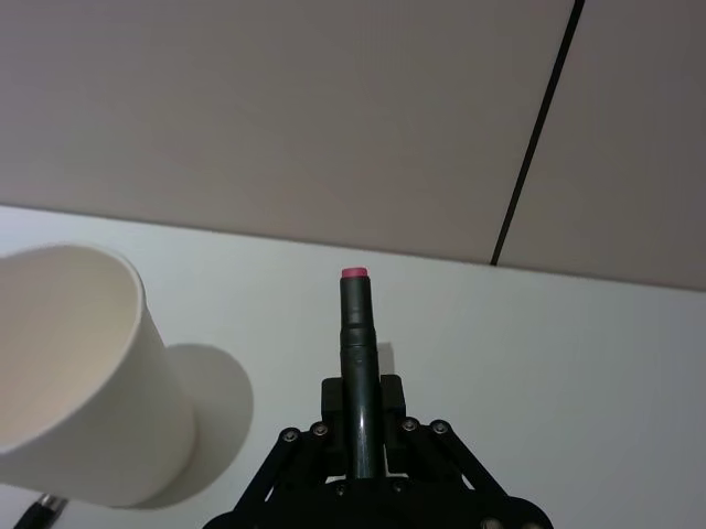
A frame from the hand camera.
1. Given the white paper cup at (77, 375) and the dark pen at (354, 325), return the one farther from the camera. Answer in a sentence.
I think the white paper cup.
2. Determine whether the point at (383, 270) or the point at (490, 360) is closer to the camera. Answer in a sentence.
That would be the point at (490, 360).
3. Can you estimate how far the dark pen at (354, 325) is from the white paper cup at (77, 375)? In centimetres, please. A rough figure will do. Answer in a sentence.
It's about 15 centimeters.
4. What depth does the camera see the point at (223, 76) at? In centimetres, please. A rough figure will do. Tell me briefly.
23 centimeters or so.
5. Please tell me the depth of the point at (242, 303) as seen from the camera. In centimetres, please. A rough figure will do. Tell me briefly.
Somewhere near 29 centimeters.
